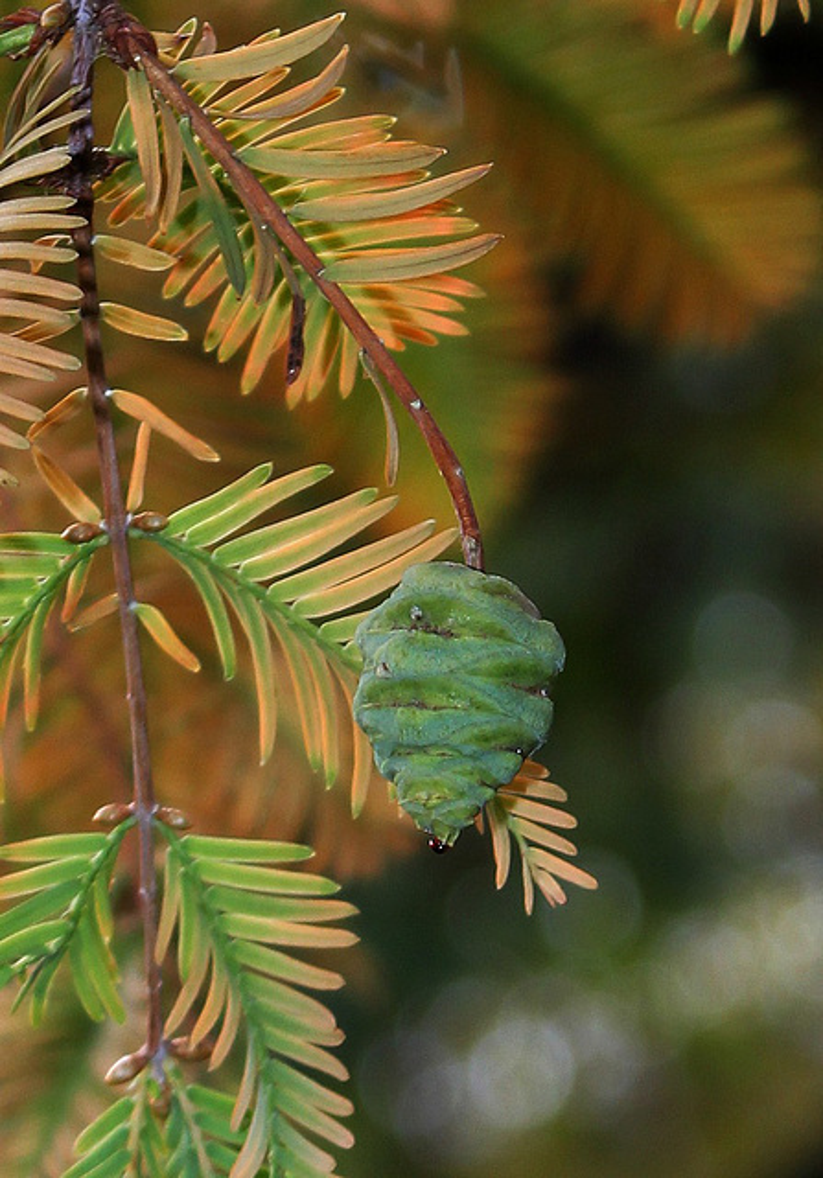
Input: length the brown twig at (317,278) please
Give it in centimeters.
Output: 4.7
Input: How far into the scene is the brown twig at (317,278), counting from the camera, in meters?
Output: 0.140
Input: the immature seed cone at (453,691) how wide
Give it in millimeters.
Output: 14
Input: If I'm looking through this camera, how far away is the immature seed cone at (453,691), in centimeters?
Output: 13.9
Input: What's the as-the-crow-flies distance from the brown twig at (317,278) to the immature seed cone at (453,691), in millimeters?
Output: 31
